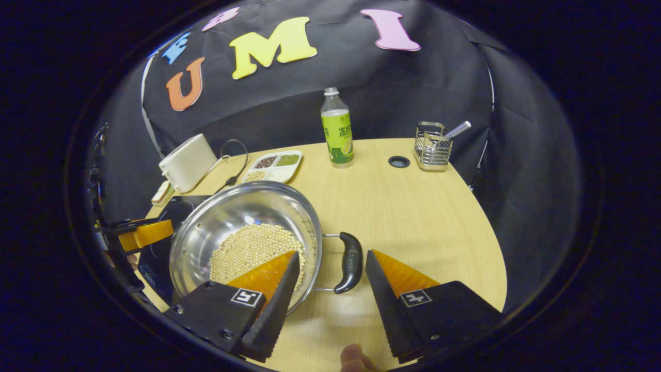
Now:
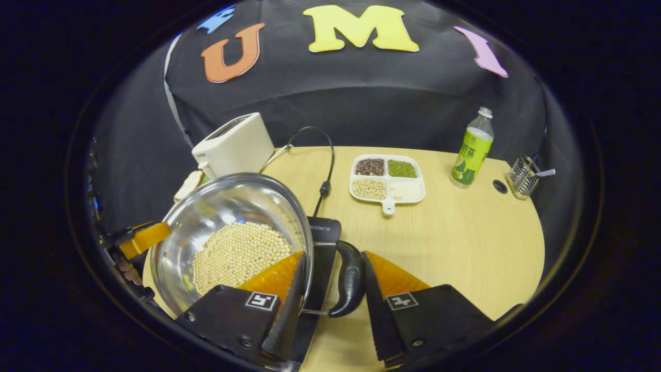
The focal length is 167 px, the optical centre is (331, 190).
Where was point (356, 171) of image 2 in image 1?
[254, 167]
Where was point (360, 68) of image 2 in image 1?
[271, 84]
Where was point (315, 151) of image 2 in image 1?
[241, 158]
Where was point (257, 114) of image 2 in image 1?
[200, 135]
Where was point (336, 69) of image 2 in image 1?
[253, 90]
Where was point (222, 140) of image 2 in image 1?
[172, 157]
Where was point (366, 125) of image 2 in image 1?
[282, 131]
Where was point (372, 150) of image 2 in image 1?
[278, 150]
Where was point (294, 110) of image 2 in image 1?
[230, 128]
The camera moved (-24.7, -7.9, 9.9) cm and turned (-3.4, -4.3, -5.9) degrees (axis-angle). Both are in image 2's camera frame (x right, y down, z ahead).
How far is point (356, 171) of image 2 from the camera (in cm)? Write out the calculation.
Same point in image 1: (254, 167)
Lens distortion: too large to triangulate
Estimated depth ≈ 37.7 cm
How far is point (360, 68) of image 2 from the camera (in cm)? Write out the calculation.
Same point in image 1: (271, 84)
Lens distortion: too large to triangulate
Estimated depth ≈ 38.5 cm
